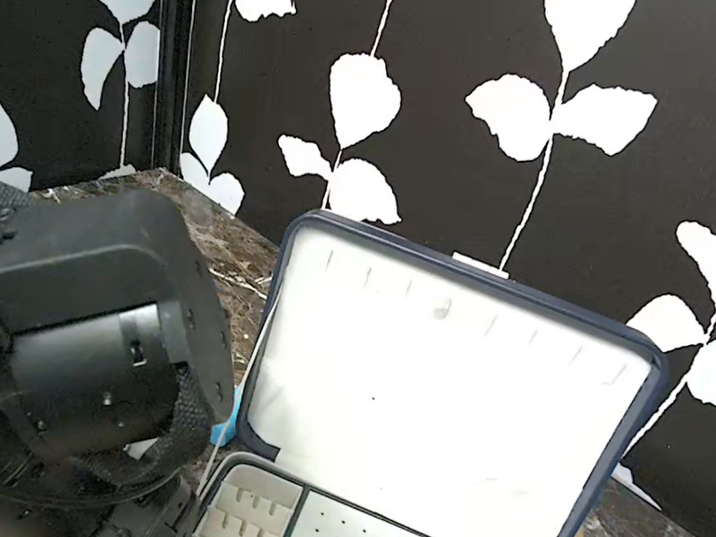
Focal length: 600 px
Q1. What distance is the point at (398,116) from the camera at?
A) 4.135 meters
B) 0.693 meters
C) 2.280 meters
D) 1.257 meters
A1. B

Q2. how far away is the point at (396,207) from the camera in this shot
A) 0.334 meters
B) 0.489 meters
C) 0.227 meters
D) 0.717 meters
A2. D

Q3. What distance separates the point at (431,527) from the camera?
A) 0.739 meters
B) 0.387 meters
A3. B

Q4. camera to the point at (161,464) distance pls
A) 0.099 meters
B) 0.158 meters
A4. B

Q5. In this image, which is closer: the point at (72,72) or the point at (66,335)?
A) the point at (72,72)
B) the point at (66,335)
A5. B

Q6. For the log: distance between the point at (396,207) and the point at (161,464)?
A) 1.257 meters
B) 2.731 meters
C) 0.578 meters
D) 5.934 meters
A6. C

